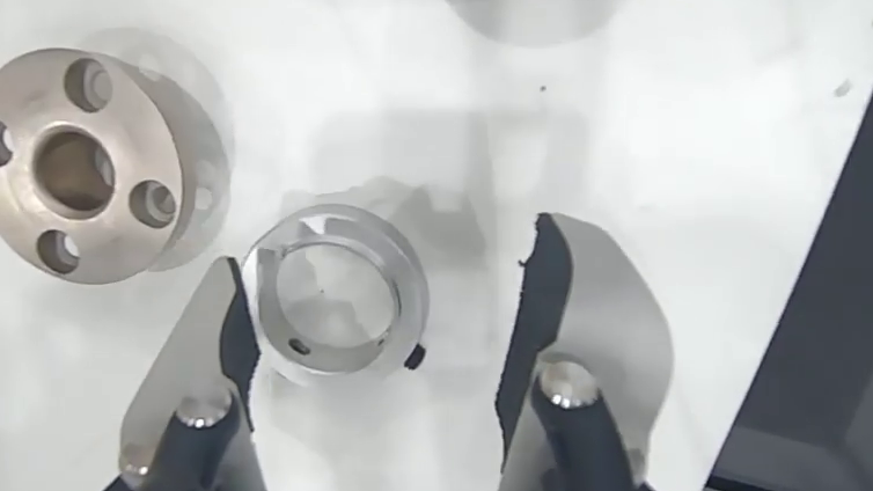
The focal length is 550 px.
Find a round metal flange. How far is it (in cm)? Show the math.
Location: (85, 182)
Endpoints: (40, 50), (120, 279)
Size in the image = √((120 − 40)² + (279 − 50)²) = 243 px
Actual size ≈ 5.7 cm
Depth = focal length × actual size / size in the image = 550 × 5.7 / 243 = 12.9 cm
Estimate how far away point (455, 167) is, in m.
0.14
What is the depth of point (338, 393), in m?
0.17
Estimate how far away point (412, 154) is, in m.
0.14
